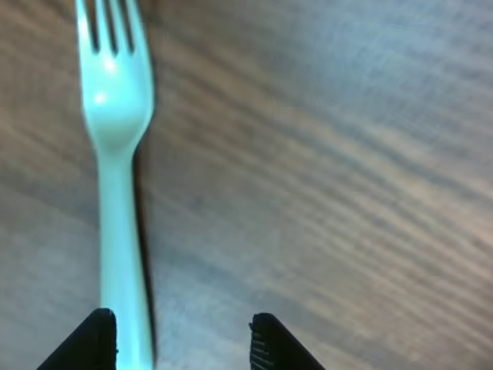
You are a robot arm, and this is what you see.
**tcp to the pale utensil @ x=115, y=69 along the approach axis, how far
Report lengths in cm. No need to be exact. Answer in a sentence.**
The fingertips would draw even with the pale utensil @ x=115, y=69 after a forward move of 8 cm.

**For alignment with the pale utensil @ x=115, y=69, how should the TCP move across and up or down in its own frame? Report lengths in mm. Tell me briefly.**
You'd move 23 mm left and 41 mm up.

